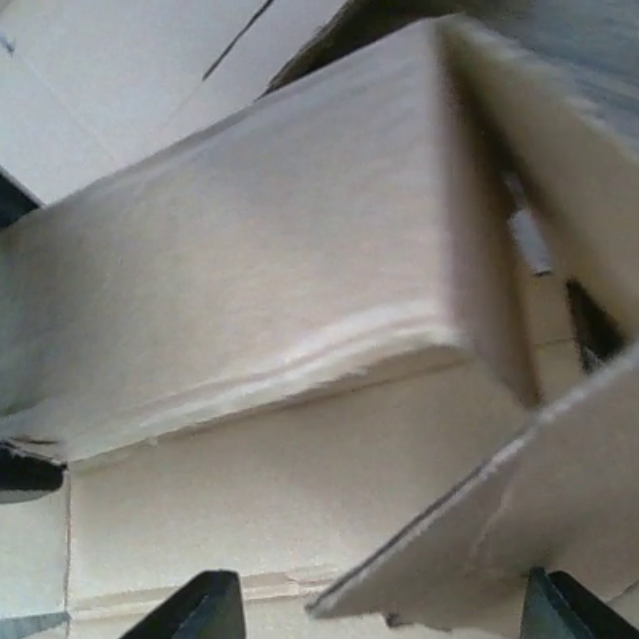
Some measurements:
Left/right offset of the cardboard seen at (81, 85) with respect to the end effector?
1. 18 cm to the left
2. 18 cm to the right
Answer:
1.
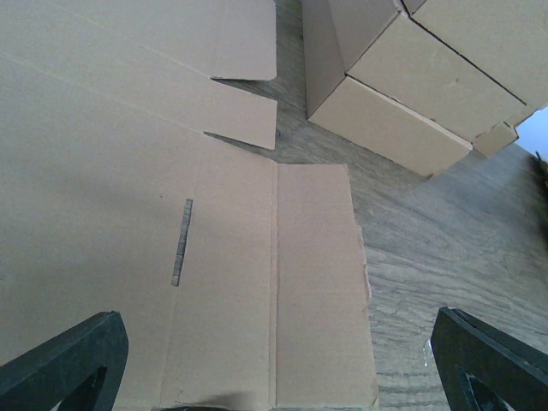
Left/right offset of the cardboard seen at (358, 113) with respect to the end effector?
1. 8 cm to the left
2. 8 cm to the right
Answer:
2.
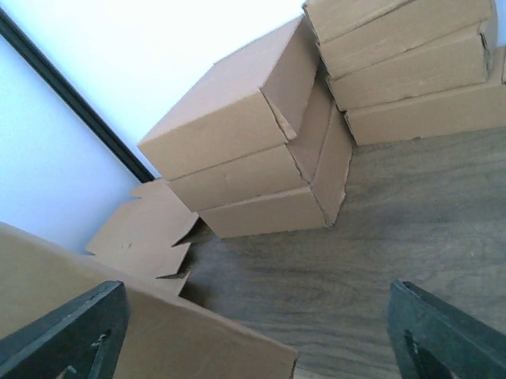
Left/right offset of the paper box seen at (457, 59) with respect to the end effector?
1. 22 cm to the left
2. 22 cm to the right
Answer:
2.
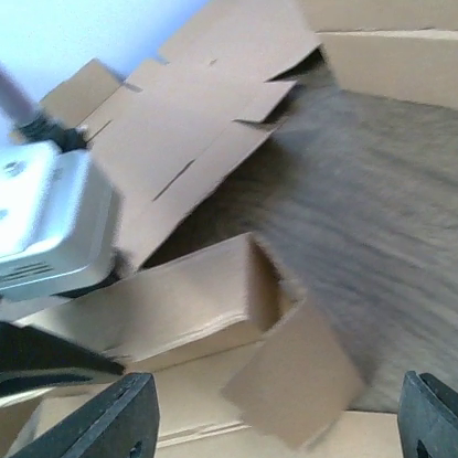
Left/right offset of the cardboard seen at (336, 4) with respect to the end effector?
1. 4 cm to the left
2. 4 cm to the right
Answer:
2.
